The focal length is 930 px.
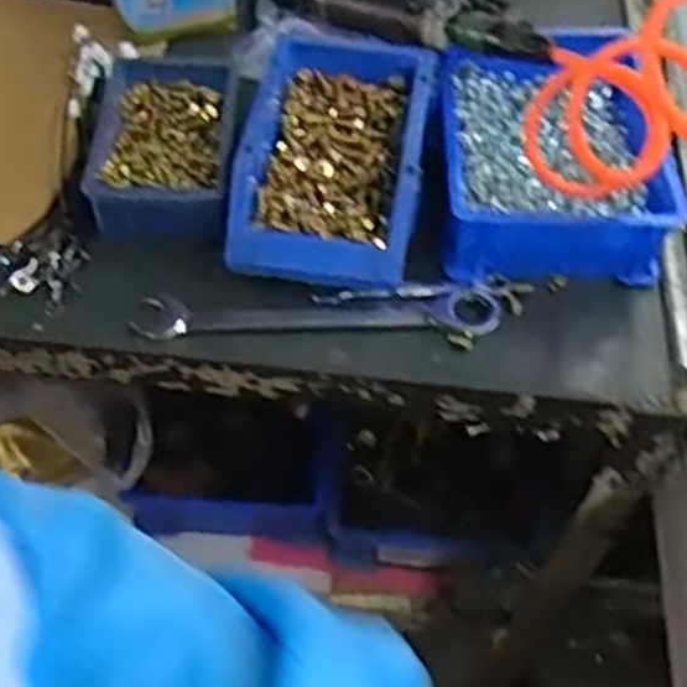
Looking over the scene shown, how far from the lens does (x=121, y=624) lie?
31.7cm

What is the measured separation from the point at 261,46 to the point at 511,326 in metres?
0.28

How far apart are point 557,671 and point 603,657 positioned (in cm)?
5.8

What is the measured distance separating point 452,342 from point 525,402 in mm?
59

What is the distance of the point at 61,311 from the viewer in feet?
1.98

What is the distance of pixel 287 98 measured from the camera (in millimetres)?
649

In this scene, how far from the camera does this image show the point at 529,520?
0.93m

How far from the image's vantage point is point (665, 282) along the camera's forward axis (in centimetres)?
64.3

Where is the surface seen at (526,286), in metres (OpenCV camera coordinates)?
(0.121, -0.038, 0.624)

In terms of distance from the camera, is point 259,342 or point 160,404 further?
point 160,404

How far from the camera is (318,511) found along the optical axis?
2.892ft

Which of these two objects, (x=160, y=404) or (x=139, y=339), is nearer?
(x=139, y=339)

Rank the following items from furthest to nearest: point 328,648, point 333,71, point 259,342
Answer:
point 333,71 > point 259,342 > point 328,648

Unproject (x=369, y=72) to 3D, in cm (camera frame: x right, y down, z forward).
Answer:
(1.9, -19.4, 66.4)

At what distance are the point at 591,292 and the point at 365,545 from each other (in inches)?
15.03

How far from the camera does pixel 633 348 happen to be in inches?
23.51

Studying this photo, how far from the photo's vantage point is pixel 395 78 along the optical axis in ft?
2.15

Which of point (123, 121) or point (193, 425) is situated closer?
point (123, 121)

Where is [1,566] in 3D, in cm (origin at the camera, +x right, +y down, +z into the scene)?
(-11.1, 7.2, 30.0)

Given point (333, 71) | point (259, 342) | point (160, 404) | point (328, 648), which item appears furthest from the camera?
point (160, 404)

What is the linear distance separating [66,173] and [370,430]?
45.1 cm

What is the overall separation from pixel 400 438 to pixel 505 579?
0.18 meters

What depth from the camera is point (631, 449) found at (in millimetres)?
597
